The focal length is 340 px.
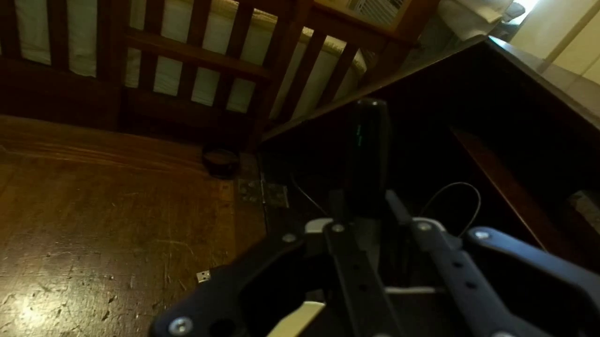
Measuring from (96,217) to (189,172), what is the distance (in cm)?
11.6

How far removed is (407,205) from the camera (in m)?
0.543

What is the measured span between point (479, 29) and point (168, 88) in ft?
2.605

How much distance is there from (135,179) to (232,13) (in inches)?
24.00

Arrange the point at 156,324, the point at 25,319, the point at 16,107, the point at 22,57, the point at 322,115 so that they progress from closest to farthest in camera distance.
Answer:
the point at 156,324 → the point at 25,319 → the point at 322,115 → the point at 22,57 → the point at 16,107

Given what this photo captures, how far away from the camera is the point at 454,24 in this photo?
848 millimetres

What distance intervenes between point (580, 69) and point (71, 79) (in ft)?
3.686

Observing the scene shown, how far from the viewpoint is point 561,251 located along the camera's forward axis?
1.162 ft

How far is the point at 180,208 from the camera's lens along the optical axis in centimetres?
38.3

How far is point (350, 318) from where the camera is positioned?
7.5 centimetres

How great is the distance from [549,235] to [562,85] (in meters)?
0.165

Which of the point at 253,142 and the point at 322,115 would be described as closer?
the point at 322,115

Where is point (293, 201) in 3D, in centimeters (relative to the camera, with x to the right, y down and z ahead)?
(-1.2, 4.0, 45.6)

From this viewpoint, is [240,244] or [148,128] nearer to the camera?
[240,244]

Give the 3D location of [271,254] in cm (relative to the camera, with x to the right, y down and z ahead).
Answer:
(-1.0, 2.7, 11.0)

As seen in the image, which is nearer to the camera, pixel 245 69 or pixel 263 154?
pixel 263 154

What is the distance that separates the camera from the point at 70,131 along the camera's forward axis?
40.8 centimetres

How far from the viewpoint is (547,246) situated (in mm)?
352

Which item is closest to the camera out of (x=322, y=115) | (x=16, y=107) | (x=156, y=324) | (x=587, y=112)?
(x=156, y=324)

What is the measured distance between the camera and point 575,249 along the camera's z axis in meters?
0.364

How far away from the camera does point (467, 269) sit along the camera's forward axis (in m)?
0.096

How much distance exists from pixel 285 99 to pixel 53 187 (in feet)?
2.517

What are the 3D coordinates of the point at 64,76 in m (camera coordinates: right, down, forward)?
(-0.603, -0.241, 0.875)
